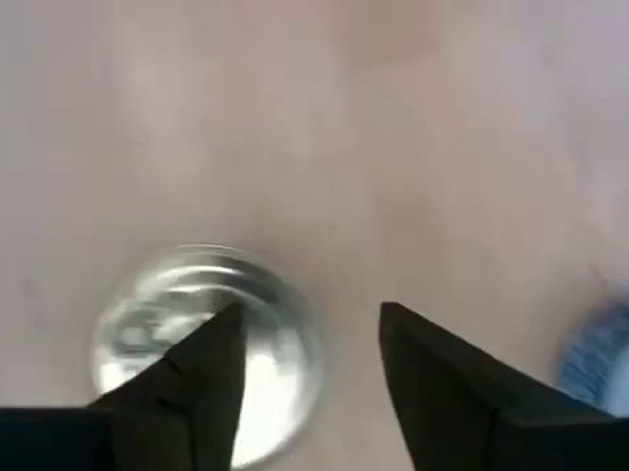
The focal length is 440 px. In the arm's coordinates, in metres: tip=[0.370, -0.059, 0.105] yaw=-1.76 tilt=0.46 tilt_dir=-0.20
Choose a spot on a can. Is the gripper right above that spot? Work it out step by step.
Can: at (267, 381)
Where the gripper would land: (291, 311)
Error right in the image ≈ -0.011 m
Error up in the image ≈ -0.033 m
Image right, in the arm's axes = (cos(yaw), sin(yaw)) = (cos(-1.76), sin(-1.76)) = (-0.188, -0.982)
Image up, in the arm's axes = (-sin(yaw), cos(yaw)) = (0.982, -0.188)
Move = error right × image right + error up × image up = -0.011 × (-0.188, -0.982) + (-0.033) × (0.982, -0.188) = (-0.030, 0.017) m
Goal = tip + move = (0.370, -0.059) + (-0.030, 0.017) = (0.340, -0.042) m
Distance to move = √((-0.030)² + 0.017²) = 0.034 m
Lined up (within 0.02 m)? 0.034 ≥ 0.02, so no
